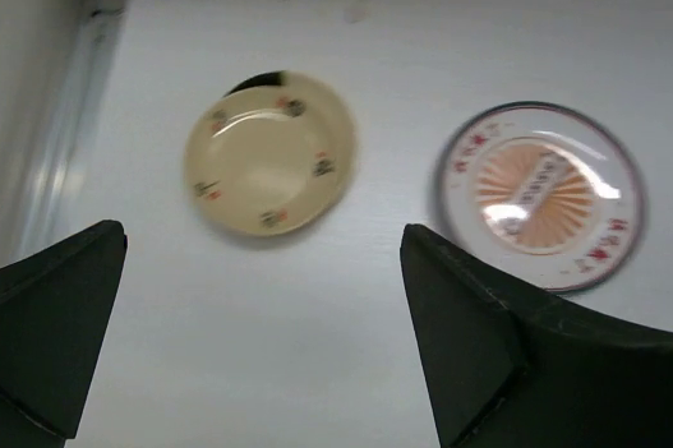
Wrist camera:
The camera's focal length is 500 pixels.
How far forward is the plate at (540, 192), measured from the fingertips along where the gripper points? (Unit: cm) Roughly is fine. Answer: roughly 20 centimetres
how much do we shift the wrist sideways to center the fingers on the plate at (540, 192)
(Unit: cm) Roughly is fine. Answer: 25 centimetres to the right
